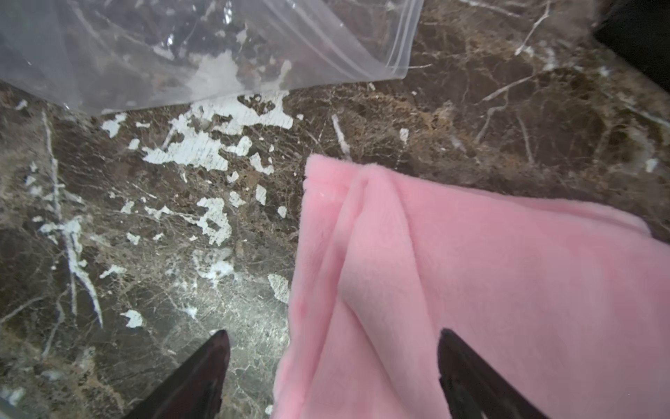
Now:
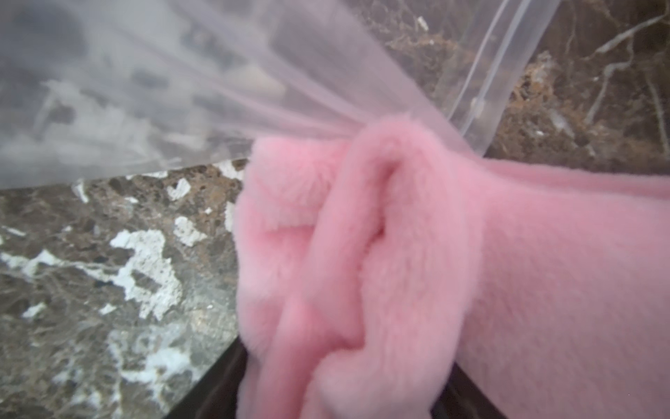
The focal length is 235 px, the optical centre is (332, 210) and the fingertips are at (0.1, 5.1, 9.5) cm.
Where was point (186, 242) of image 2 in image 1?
[235, 205]
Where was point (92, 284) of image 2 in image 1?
[186, 224]
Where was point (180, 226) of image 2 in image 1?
[232, 196]
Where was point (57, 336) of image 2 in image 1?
[168, 250]
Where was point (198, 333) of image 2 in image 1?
[238, 254]
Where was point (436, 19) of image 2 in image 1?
[379, 84]
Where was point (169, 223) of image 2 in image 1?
[226, 195]
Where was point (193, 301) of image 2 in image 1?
[236, 237]
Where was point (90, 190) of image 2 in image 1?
[188, 176]
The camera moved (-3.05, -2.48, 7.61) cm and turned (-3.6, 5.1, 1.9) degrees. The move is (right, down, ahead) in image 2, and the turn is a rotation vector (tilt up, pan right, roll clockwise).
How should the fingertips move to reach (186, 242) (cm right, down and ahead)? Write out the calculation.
Match in image 1: (235, 205)
Lens distortion: small
Without the rotation = (235, 205) rotated by (3.6, -5.1, -1.9) degrees = (209, 193)
Disparity in y = 193 − 242 = -49 px
Pixels from centre = 193 − 210 = -17 px
Depth = (focal length × move down − pixels from centre × move ahead) / disparity = (235 × (-2.48) − (-17) × 7.61) / (-49) = (-582.8 − (-129.37)) / (-49) = -453.43 / (-49) = 9.3 cm
Right of the camera = (x − centre x) × depth / focal length = (186 − 332) × 9.3 / 235 = -5.8 cm
Down from the camera = (y − centre y) × depth / focal length = (242 − 210) × 9.3 / 235 = 1.3 cm
Offset = (right, down, depth) − fingertips = (-5.8, 1.3, 9.3) − (0.1, 5.1, 9.5) = (-5.9, -3.8, -0.2) cm
Would closing now pinch that exact spot? no
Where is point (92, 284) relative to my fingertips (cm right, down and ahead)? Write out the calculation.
Match in image 1: (186, 224)
Lens distortion: small
Without the rotation = (186, 224) rotated by (3.6, -5.1, -1.9) degrees = (156, 215)
Disparity in y = 215 − 284 = -69 px
Pixels from centre = 215 − 210 = 5 px
Depth = (focal length × move down − pixels from centre × move ahead) / disparity = (235 × (-2.48) − 5 × 7.61) / (-69) = (-582.8 − 38.05) / (-69) = -620.85 / (-69) = 9.0 cm
Right of the camera = (x − centre x) × depth / focal length = (92 − 332) × 9.0 / 235 = -9.2 cm
Down from the camera = (y − centre y) × depth / focal length = (284 − 210) × 9.0 / 235 = 2.8 cm
Offset = (right, down, depth) − fingertips = (-9.2, 2.8, 9.0) − (0.1, 5.1, 9.5) = (-9.3, -2.3, -0.5) cm
Would closing now pinch that exact spot? no
